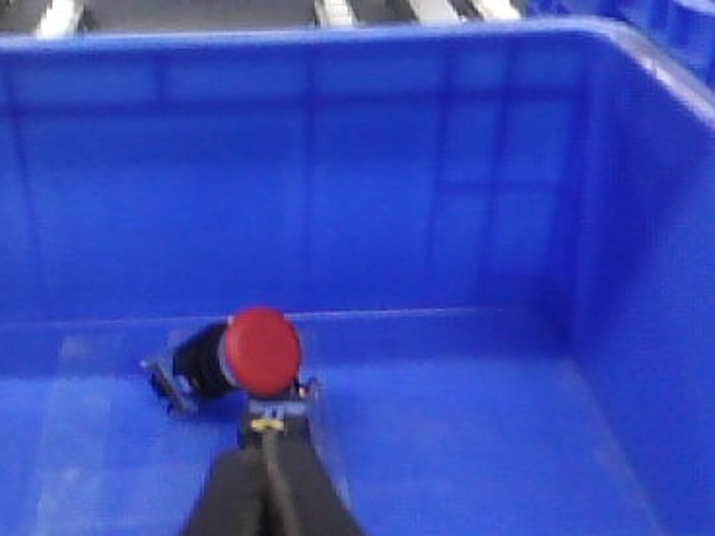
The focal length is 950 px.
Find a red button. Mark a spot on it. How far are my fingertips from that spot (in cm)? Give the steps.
Where the fingertips would meet: at (271, 518), depth ≈ 11.7 cm
Red button: at (259, 344), depth ≈ 39.8 cm
Forward = object depth - fingertip depth = 39.8 - 11.7 = 28.1 cm
Right of the fingertips ≈ 0.2 cm
Down from the fingertips ≈ 0.5 cm
Distance = √(forward² + right² + down²) = √(28.1² + 0.2² + 0.5²) = 28.1 cm
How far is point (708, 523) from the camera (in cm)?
34.7
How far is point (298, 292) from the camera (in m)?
0.503
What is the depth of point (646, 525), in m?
0.386
